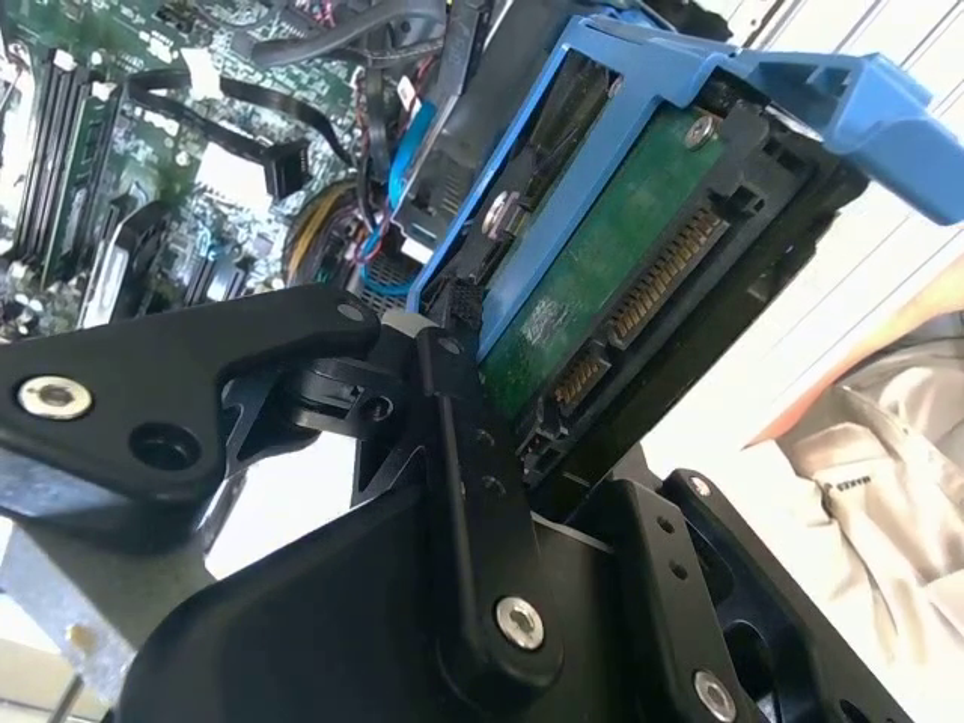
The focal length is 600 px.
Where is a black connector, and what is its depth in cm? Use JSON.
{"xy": [286, 158], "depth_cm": 17.5}
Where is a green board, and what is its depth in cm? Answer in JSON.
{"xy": [660, 172], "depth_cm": 10.1}
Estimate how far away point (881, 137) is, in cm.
7.3
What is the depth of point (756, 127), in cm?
8.4
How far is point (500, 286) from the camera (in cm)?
13.9
